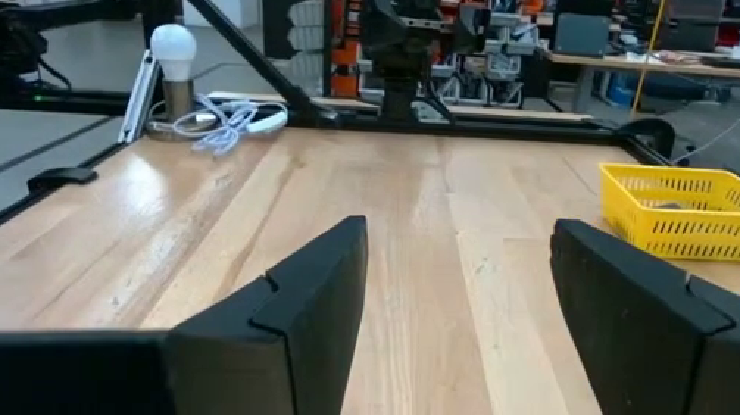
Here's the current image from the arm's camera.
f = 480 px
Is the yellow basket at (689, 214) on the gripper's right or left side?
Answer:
right
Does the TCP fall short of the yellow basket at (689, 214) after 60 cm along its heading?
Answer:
nope
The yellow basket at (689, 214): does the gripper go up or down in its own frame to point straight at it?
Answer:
down
